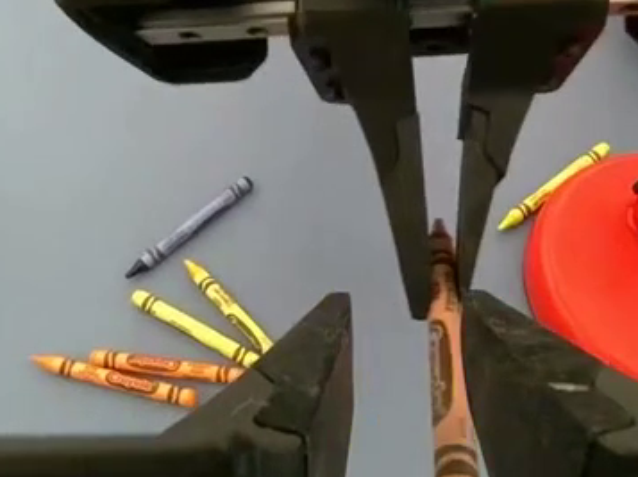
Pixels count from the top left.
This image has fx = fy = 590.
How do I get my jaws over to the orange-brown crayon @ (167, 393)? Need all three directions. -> Left: 10.2 centimetres, down: 11.9 centimetres and forward: 14.5 centimetres
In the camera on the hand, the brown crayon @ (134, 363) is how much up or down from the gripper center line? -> Down: 11.0 centimetres
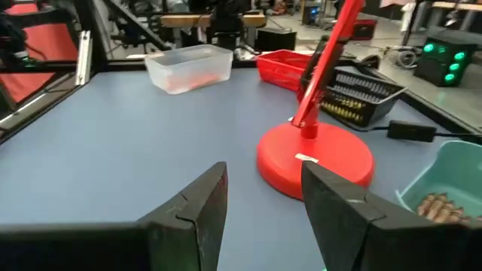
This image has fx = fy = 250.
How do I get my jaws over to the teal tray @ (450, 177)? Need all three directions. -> Right: 22.7 centimetres, down: 8.5 centimetres and forward: 14.6 centimetres
